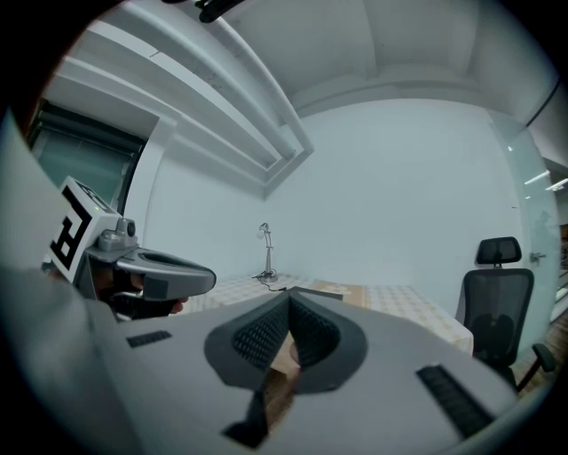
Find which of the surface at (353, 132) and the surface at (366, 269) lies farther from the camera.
the surface at (353, 132)
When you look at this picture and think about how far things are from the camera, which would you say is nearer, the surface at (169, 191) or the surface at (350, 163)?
the surface at (169, 191)
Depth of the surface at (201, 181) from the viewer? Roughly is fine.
788 mm
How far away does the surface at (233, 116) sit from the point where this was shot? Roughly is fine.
926 mm
